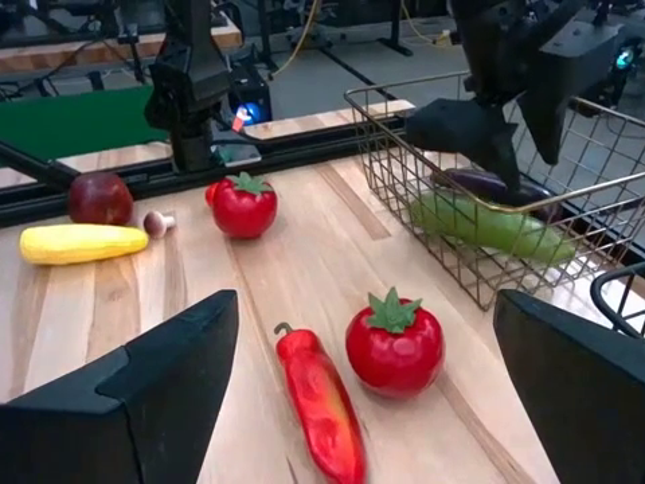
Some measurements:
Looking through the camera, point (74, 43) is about 1.37 m away.
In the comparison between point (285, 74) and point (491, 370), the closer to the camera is point (491, 370).
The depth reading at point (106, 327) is 0.39 m.
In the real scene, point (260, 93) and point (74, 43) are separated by 0.94 m, point to point.
